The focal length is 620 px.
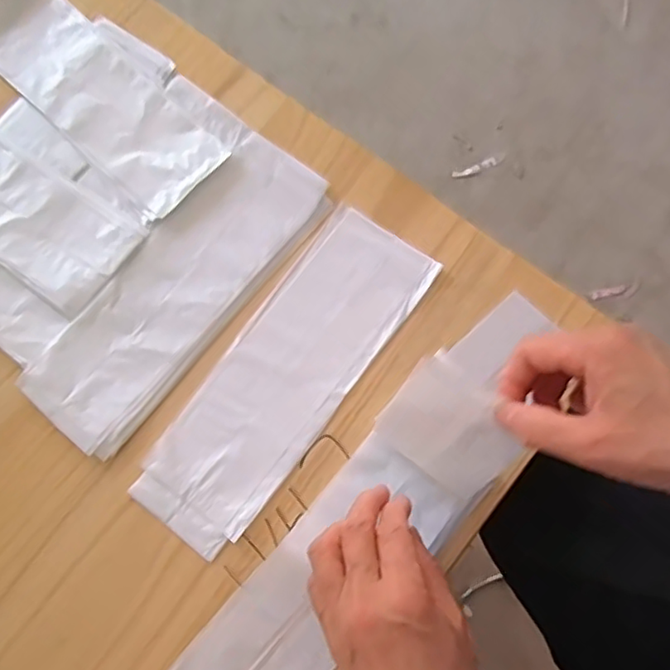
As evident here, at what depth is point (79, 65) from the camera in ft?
1.62

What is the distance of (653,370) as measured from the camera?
0.29m

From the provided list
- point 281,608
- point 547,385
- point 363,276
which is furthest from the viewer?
point 363,276

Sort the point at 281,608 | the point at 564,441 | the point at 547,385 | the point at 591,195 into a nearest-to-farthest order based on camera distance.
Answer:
the point at 564,441 < the point at 547,385 < the point at 281,608 < the point at 591,195

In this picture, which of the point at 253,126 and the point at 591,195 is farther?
the point at 591,195

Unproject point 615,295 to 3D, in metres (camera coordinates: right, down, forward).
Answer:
(0.416, -0.057, 0.986)

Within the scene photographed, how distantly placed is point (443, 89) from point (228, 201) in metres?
0.68

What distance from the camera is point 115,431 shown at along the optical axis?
0.41 metres

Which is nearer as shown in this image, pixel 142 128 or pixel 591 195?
pixel 142 128

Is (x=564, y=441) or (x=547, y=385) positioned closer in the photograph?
(x=564, y=441)

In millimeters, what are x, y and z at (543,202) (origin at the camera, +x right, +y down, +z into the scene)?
(320, -203, 1022)

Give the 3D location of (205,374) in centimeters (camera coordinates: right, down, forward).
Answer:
(-9.3, 2.9, 44.0)

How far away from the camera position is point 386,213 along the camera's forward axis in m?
0.48

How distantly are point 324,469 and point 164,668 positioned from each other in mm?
166

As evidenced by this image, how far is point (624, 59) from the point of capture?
1.10m

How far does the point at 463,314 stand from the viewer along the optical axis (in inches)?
18.20

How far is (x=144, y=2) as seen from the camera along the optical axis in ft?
1.69

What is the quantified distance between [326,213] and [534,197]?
64.1cm

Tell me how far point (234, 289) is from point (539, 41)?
0.87m

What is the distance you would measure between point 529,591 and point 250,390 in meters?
0.27

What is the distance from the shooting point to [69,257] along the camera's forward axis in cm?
44.5

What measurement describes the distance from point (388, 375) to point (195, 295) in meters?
0.15

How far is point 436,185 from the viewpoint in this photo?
1.04 m
